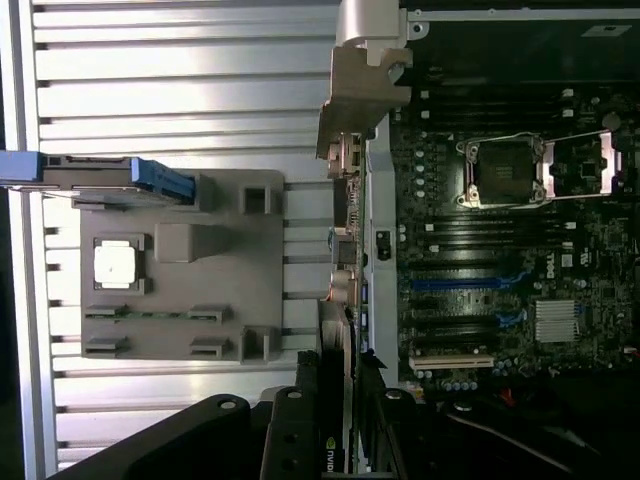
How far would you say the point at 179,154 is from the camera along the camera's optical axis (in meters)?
0.429

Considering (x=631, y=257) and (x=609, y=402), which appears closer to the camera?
(x=609, y=402)

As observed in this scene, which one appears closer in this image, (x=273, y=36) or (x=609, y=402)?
(x=609, y=402)

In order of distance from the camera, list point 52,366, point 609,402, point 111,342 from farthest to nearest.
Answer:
1. point 52,366
2. point 111,342
3. point 609,402

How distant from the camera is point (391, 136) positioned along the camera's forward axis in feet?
1.348

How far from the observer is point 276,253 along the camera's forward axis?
0.428 meters

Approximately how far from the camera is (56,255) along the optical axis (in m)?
0.429

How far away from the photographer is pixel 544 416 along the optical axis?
0.355 metres

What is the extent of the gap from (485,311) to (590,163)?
193 mm

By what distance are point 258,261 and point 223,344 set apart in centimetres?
9.4

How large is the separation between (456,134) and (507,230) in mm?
115

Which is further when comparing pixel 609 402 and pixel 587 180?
pixel 587 180

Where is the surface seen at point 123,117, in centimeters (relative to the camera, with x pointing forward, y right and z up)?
(42.8, -21.5, 14.0)

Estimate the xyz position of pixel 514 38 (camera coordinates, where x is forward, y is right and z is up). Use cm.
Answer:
(29.7, 14.9, 15.7)

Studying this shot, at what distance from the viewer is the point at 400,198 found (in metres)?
0.413

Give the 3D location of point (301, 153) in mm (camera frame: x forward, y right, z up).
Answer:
(430, -19, 99)

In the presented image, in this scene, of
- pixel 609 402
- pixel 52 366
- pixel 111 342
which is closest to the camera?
pixel 609 402

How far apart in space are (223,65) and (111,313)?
28.8cm

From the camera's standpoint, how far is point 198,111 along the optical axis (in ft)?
1.404

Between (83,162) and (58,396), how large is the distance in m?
0.305

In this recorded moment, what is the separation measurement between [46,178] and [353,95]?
26.0cm

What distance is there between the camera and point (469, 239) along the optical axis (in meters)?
0.413

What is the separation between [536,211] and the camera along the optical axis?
41.3cm
